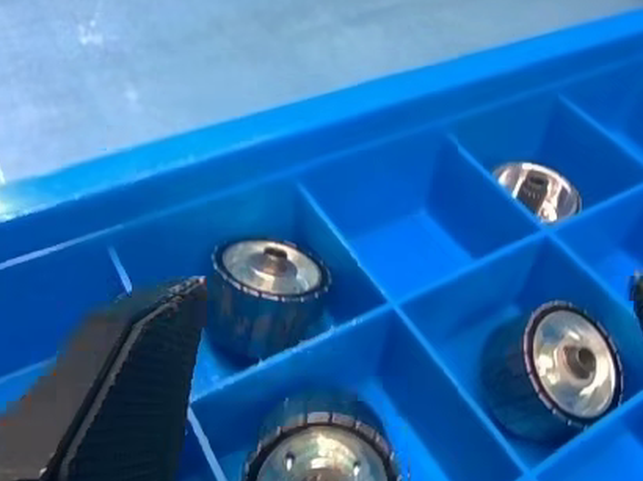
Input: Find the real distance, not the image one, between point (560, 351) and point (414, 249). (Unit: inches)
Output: 2.5 inches
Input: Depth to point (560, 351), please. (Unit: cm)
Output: 16.3 centimeters
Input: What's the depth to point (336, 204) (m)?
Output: 0.193 meters
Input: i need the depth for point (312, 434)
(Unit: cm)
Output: 14.5 centimeters
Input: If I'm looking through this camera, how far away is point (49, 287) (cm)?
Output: 15.3 centimeters
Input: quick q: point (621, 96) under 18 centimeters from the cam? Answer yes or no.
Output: No
